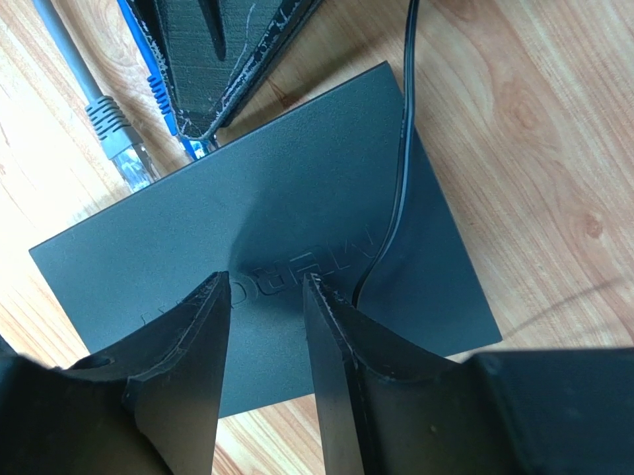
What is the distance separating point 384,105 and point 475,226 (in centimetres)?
6.2

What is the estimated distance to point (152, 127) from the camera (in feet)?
0.556

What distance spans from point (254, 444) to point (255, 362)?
0.071m

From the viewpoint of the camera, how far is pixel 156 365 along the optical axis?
7.0 cm

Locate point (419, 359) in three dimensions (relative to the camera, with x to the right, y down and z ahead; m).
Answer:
(0.018, 0.022, 0.077)

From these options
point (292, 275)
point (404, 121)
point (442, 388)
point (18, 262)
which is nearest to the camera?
point (442, 388)

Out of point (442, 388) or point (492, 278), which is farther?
point (492, 278)

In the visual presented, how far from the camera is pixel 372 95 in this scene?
0.431 ft

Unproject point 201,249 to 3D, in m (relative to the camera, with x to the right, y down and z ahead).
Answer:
(-0.043, 0.004, 0.154)

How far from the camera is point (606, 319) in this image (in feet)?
0.553

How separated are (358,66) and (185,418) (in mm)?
129

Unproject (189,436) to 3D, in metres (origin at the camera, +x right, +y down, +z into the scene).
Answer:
(-0.023, 0.036, 0.074)

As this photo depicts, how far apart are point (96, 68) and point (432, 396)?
18.0 cm

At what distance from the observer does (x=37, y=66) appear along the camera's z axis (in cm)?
16.8

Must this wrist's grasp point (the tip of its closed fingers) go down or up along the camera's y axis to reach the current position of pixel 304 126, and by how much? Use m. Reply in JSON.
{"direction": "up", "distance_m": 0.052}

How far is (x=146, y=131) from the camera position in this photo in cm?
17.0

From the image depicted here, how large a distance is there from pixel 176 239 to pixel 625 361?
14.1cm

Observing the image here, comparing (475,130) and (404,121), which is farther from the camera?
(475,130)

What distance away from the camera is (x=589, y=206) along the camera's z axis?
15.8 cm

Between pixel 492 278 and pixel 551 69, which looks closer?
pixel 551 69

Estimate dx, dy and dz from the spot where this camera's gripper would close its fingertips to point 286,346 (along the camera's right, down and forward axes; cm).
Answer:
(0.5, 2.5, 1.4)

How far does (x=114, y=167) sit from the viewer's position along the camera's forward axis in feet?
0.579

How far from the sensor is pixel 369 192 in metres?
0.140

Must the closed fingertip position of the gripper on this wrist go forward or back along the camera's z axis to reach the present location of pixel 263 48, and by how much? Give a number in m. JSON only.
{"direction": "back", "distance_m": 0.030}

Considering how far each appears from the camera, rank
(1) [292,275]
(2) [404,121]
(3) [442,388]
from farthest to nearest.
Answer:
(1) [292,275], (2) [404,121], (3) [442,388]

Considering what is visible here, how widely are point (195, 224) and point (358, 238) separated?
0.058m

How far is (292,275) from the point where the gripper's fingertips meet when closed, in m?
0.009
